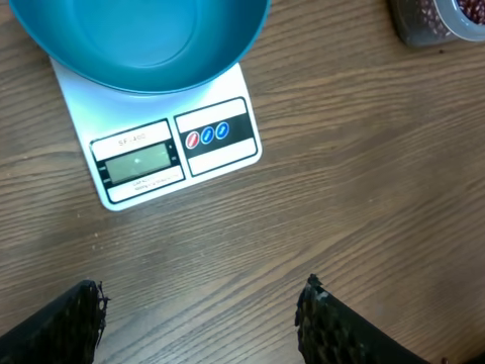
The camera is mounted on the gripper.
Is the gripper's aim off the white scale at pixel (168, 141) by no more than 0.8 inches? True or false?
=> False
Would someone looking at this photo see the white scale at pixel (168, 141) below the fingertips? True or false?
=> False.
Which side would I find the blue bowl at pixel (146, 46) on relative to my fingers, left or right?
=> Left, judging by the image.
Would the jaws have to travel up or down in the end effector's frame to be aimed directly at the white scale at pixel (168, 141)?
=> Shift down.
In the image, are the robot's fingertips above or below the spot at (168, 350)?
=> The robot's fingertips appear above the spot at (168, 350) in the image.
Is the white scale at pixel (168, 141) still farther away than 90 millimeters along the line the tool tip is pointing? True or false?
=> True
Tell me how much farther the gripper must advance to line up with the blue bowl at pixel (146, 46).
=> Close to 211 millimeters.
